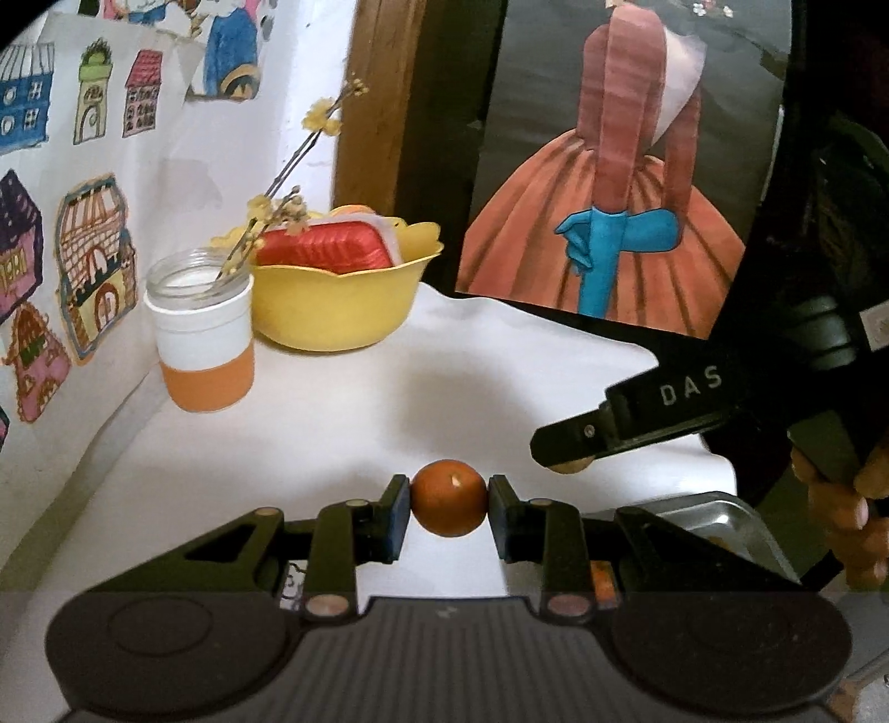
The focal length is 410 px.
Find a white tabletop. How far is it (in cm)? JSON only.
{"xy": [344, 423], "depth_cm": 30.0}
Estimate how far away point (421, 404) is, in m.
0.33
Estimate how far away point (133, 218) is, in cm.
20.0
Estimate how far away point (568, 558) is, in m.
0.07
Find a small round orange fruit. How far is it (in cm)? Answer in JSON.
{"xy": [449, 505], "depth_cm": 15.2}
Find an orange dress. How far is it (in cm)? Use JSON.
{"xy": [648, 280], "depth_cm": 73.5}
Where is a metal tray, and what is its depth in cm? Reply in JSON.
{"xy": [716, 514], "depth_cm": 25.3}
